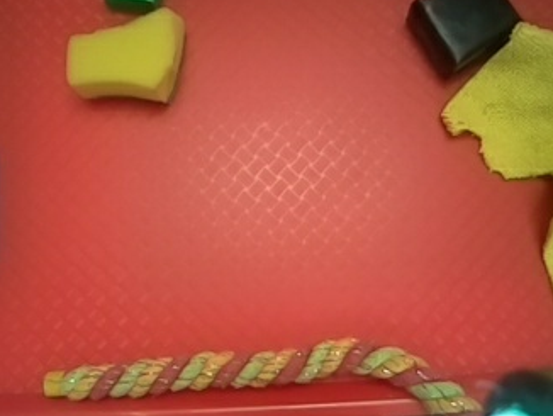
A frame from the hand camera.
The red tray seen at column 273, row 250 and the spot at column 445, row 7 are 0.163 m apart.
Along the camera's viewing axis, the spot at column 450, row 311 is 0.300 m out.
In the real scene, the spot at column 263, row 65 and the spot at column 506, row 84 are separated by 0.137 m, point to point.
The red tray seen at column 273, row 250 appears at a camera distance of 0.305 m.
The actual distance between the spot at column 474, row 184 and the spot at column 450, row 311 is close to 0.073 m.
In the real scene, the spot at column 56, row 326 and the spot at column 430, row 114 are separated by 0.237 m, point to point.
